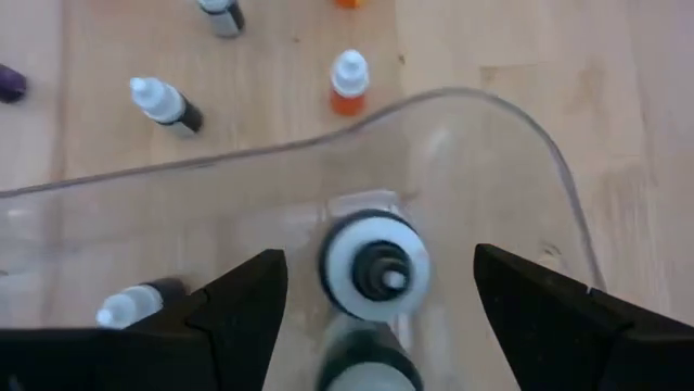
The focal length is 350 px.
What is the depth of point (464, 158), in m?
0.192
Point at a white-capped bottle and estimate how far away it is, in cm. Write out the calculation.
Location: (165, 104)
Edge pixels: (155, 120), (175, 89)
Size in pixels = sqrt((175 - 155)^2 + (120 - 89)^2) = 37 px
Actual size: about 1.7 cm
Depth = focal length * actual size / size in pixels = 350 * 1.7 / 37 = 16.1 cm
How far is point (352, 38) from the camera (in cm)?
19.8
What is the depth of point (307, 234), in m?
0.184
